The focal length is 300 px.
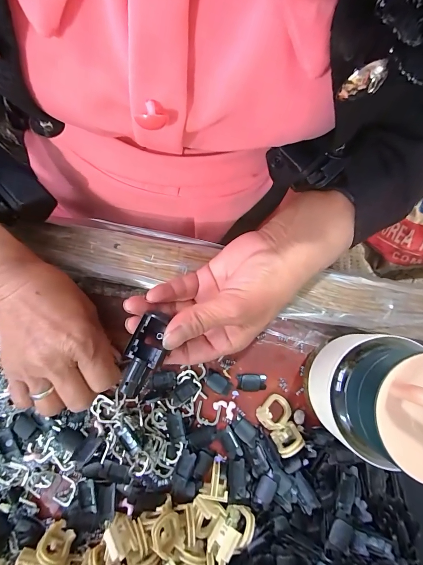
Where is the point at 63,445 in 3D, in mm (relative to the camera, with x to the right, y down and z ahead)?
(-117, 129, 234)

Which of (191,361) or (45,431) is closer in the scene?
(191,361)

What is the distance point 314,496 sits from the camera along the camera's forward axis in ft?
0.685

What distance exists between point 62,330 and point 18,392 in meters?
0.062

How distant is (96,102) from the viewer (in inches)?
5.38

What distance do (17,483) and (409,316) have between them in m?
0.338

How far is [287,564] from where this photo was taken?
19.8 centimetres

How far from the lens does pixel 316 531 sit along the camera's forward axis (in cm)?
20.6

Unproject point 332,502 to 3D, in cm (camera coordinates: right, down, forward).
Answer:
(8.5, 15.4, 20.8)

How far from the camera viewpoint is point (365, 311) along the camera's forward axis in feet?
0.787

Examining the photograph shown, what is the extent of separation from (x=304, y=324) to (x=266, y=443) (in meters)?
0.099

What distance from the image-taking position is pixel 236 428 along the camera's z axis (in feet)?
0.782

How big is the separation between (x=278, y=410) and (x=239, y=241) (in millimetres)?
142

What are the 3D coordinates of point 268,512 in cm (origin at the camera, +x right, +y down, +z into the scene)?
(4.2, 16.6, 21.4)

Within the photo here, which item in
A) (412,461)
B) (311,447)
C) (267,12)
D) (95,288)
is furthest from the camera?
(95,288)

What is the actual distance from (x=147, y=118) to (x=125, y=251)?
14.3 centimetres

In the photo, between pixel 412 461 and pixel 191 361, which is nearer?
pixel 412 461

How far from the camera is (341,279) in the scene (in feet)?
0.803

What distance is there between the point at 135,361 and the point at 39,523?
0.165 meters

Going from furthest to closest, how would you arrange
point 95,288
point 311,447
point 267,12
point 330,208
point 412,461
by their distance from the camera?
point 95,288 > point 311,447 > point 330,208 > point 412,461 > point 267,12

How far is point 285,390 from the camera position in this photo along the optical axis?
0.796 feet

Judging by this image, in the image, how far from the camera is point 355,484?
0.212 m

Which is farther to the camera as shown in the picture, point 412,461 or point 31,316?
point 31,316
